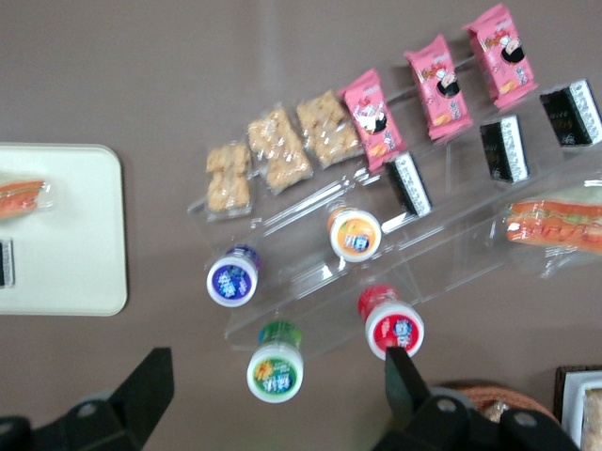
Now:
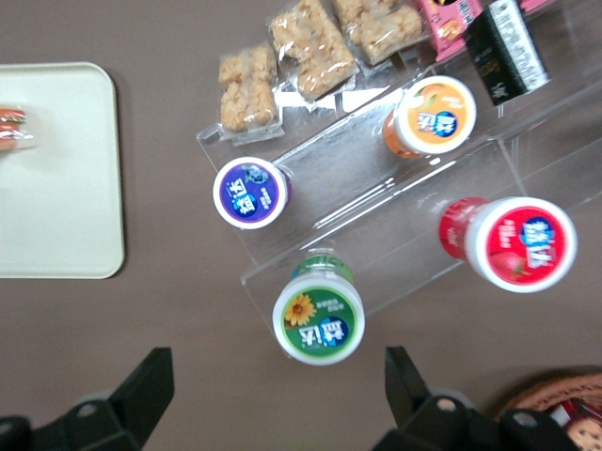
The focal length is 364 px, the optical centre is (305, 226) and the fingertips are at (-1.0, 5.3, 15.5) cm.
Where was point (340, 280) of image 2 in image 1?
[288, 352]
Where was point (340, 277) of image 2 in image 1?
[289, 348]
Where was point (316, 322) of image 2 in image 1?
[273, 378]
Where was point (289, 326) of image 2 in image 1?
[256, 380]
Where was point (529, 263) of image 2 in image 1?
[397, 345]
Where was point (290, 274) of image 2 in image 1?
[258, 333]
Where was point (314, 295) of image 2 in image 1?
[272, 362]
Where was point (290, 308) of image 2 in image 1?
[257, 370]
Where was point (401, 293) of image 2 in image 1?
[332, 344]
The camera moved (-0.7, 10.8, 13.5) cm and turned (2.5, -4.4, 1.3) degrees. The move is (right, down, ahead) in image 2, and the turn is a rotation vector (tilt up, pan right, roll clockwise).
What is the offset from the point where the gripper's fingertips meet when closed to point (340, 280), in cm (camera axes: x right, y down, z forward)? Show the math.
Match in image 1: (288, 352)
Lens distortion: small
With the camera's turn undone = (288, 352) rotated by (-2.5, 4.4, -1.3) degrees = (319, 370)
Parallax in y = 370 − 280 = 90 px
Pixels from centre = 370 − 226 = 144 px
Depth = (focal length × move down − pixels from centre × move ahead) ÷ parallax = (364 × 10.8 − 144 × 13.5) ÷ 90 = (3931.2 − 1944) ÷ 90 = 1987.2 ÷ 90 = 22.1 cm
Right of the camera = (x − centre x) × depth ÷ focal length = (340 − 305) × 22.1 ÷ 364 = 2.1 cm
Down from the camera = (y − centre y) × depth ÷ focal length = (280 − 226) × 22.1 ÷ 364 = 3.3 cm
Offset = (right, down, depth) − fingertips = (2.1, 3.3, 22.1) − (-1.0, 5.3, 15.5) = (3.1, -2.0, 6.6) cm
If I closed now, would that point be between the fingertips? no
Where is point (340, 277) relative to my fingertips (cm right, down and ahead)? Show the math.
Match in image 1: (289, 348)
Lens distortion: small
With the camera's turn undone = (289, 348) rotated by (-2.5, 4.4, -1.3) degrees = (320, 366)
Parallax in y = 366 − 277 = 89 px
Pixels from centre = 366 − 226 = 140 px
Depth = (focal length × move down − pixels from centre × move ahead) ÷ parallax = (364 × 10.8 − 140 × 13.5) ÷ 89 = (3931.2 − 1890) ÷ 89 = 2041.2 ÷ 89 = 22.9 cm
Right of the camera = (x − centre x) × depth ÷ focal length = (340 − 305) × 22.9 ÷ 364 = 2.2 cm
Down from the camera = (y − centre y) × depth ÷ focal length = (277 − 226) × 22.9 ÷ 364 = 3.2 cm
Offset = (right, down, depth) − fingertips = (2.2, 3.2, 22.9) − (-1.0, 5.3, 15.5) = (3.2, -2.1, 7.4) cm
If I closed now, would that point be between the fingertips? no
